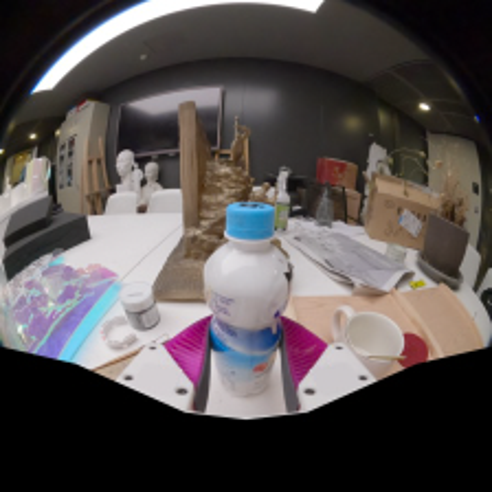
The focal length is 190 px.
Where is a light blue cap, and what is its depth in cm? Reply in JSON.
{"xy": [251, 220], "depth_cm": 9.3}
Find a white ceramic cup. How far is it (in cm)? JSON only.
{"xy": [365, 334], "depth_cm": 20.0}
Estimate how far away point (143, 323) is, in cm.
24.2
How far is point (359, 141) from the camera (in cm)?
203.2
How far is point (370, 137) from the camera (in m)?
2.00
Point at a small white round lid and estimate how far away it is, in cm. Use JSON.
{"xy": [137, 295], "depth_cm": 24.0}
